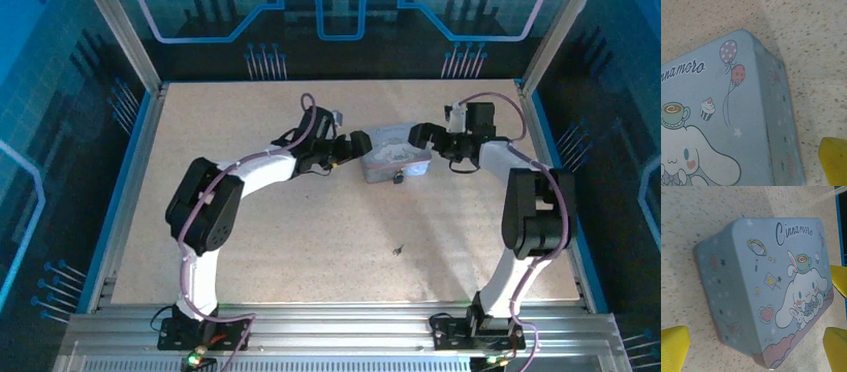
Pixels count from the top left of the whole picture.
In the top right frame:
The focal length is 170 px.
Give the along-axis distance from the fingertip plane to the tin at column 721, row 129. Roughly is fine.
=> ~2 cm
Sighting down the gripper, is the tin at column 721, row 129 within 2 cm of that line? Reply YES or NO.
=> YES
